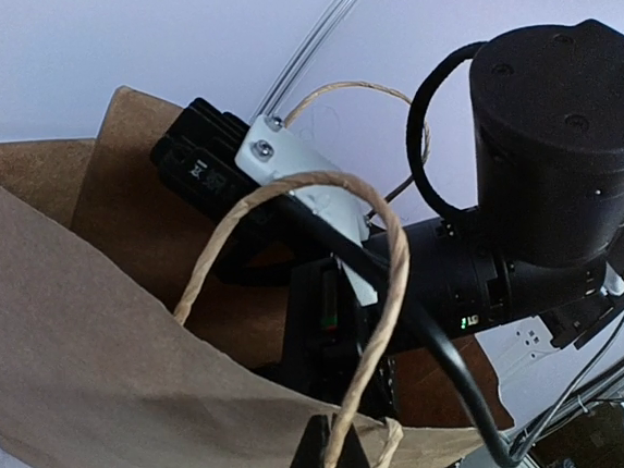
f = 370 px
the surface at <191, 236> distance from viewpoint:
0.22 m
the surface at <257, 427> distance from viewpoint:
0.11 m
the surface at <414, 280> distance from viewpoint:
0.14 m
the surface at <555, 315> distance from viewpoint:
0.33 m
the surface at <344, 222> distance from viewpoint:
0.13 m
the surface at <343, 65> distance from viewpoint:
0.81 m
